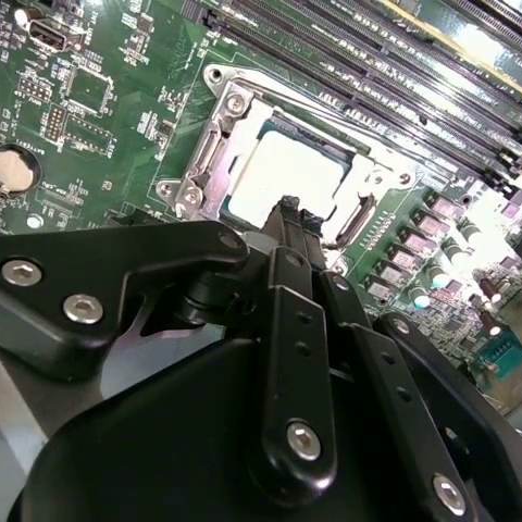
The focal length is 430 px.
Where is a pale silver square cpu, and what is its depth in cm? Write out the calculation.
Location: (282, 170)
Edge pixels: (244, 168), (332, 209)
Apparent span = sqrt((332 - 244)^2 + (209 - 168)^2) = 97 px
True span: about 4.3 cm
Depth = focal length * true span / apparent span = 430 * 4.3 / 97 = 19.1 cm
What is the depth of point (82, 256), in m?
0.082
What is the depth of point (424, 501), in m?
0.061
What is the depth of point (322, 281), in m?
0.123
